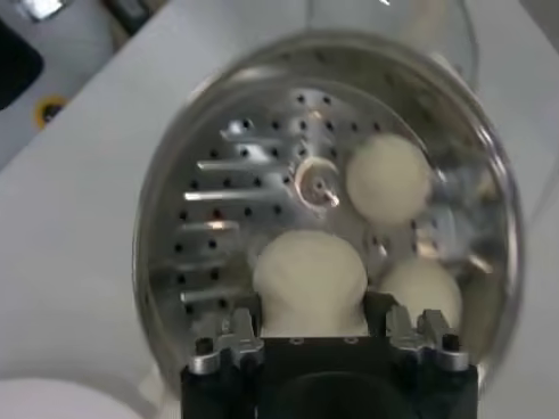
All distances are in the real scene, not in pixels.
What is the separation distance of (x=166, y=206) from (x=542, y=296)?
50.7 centimetres

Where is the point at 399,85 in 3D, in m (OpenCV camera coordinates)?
(0.100, -0.103, 0.309)

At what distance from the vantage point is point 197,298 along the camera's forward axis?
0.922ft

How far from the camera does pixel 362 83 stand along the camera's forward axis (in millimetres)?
319

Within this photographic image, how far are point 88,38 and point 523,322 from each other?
101.9 centimetres

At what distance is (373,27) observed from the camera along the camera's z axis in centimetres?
51.9

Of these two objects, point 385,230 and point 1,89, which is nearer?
point 385,230

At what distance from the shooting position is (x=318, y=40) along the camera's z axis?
251 millimetres

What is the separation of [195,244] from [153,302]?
0.050 meters

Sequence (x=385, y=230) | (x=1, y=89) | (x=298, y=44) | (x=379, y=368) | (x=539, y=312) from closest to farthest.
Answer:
(x=379, y=368)
(x=298, y=44)
(x=385, y=230)
(x=539, y=312)
(x=1, y=89)

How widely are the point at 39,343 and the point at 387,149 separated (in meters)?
0.380

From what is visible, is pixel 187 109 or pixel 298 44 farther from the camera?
pixel 298 44

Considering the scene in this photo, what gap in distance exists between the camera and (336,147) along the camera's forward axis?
327 mm

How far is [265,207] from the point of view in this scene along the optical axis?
0.990 feet

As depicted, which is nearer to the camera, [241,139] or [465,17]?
[241,139]

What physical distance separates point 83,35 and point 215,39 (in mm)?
594

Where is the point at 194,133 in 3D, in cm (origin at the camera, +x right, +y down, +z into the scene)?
(-6.4, -5.7, 28.5)

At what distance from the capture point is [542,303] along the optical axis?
486 mm

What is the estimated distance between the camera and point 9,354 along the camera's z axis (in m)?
0.368

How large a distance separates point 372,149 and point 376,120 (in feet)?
0.151

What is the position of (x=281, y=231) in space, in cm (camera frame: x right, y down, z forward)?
(0.2, 1.8, 30.4)

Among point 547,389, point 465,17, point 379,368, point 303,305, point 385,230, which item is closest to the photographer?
point 379,368

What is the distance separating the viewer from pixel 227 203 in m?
0.292
